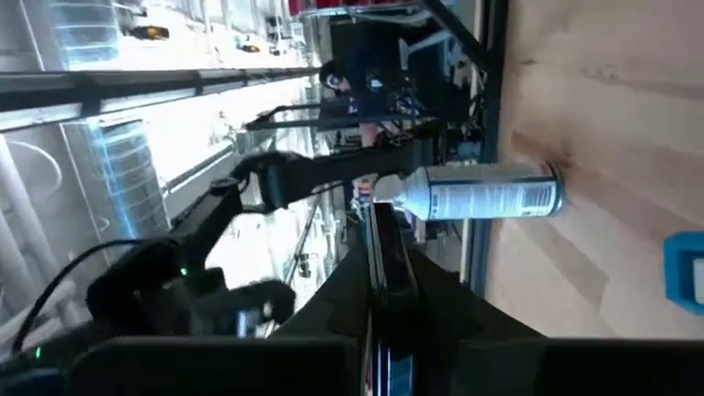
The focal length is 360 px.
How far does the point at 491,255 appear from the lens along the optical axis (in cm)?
68.6

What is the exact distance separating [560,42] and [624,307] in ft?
0.948

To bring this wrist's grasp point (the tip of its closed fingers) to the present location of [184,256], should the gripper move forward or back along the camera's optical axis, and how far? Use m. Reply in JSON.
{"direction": "forward", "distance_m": 0.218}

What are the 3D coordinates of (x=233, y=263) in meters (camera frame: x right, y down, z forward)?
(-1.547, 0.804, 4.570)

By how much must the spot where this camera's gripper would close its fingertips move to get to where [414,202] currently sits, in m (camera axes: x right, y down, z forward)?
(0.060, -0.017, 0.311)

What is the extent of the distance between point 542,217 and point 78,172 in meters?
3.241

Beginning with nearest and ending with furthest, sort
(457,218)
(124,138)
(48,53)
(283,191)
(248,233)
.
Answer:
(457,218) → (283,191) → (48,53) → (124,138) → (248,233)

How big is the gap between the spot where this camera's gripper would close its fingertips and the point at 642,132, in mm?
291

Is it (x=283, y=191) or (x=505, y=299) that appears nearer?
(x=283, y=191)

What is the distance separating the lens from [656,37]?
0.266 meters

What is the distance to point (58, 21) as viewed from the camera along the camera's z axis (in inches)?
88.27

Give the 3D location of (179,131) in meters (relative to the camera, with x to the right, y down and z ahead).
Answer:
(-1.810, -0.721, 3.680)

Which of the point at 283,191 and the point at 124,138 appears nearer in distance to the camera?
the point at 283,191

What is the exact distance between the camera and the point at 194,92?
314.3 centimetres

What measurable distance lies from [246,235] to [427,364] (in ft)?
16.045

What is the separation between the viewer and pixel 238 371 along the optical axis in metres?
0.035

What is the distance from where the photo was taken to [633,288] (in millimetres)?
302

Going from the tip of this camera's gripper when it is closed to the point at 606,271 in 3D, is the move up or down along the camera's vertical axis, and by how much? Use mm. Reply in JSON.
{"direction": "down", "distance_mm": 48}

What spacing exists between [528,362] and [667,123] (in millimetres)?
315

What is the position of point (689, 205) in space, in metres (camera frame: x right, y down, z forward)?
(0.232, 0.003, 0.245)

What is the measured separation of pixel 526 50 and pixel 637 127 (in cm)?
25.1

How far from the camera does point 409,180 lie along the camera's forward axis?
0.433 m

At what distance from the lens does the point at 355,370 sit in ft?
0.120

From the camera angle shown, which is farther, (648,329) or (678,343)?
(648,329)

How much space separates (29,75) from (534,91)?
2042 millimetres

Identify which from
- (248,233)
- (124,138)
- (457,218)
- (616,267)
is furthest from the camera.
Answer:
(248,233)

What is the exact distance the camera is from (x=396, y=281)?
8.1cm
